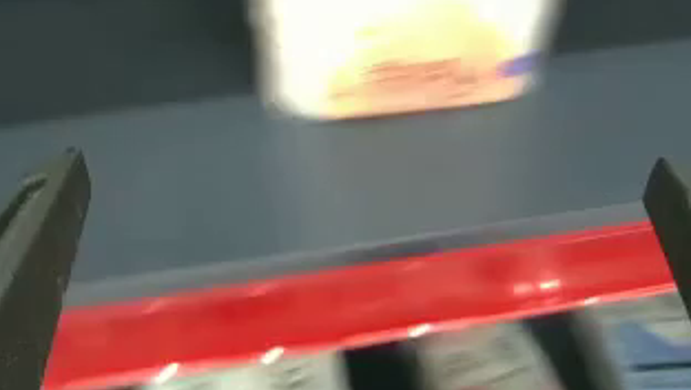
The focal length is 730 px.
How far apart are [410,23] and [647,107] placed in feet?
0.480

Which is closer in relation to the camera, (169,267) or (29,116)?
(169,267)

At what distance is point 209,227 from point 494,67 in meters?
0.179

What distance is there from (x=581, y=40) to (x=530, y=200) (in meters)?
0.158

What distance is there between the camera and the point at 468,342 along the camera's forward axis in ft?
2.496

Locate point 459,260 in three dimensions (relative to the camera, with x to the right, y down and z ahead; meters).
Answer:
(0.053, 0.032, 0.346)

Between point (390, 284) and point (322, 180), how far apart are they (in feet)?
0.229

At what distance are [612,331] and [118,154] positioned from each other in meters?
0.562

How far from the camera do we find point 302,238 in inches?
13.63

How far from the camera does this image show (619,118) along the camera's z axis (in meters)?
0.406

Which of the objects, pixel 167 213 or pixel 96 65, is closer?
pixel 167 213

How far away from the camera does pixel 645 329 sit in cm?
75.5

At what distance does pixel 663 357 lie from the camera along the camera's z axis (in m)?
0.728

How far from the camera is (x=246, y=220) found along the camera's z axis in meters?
0.359

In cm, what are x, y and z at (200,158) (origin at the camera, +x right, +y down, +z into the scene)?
(-8.2, -2.0, 40.0)

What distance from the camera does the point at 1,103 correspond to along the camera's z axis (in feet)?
1.484

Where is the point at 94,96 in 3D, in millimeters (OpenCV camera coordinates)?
(-161, -62, 454)

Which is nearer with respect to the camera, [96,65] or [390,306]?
[390,306]

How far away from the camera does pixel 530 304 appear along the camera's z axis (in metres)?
0.358

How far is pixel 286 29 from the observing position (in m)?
0.389

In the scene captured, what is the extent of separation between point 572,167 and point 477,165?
48 mm
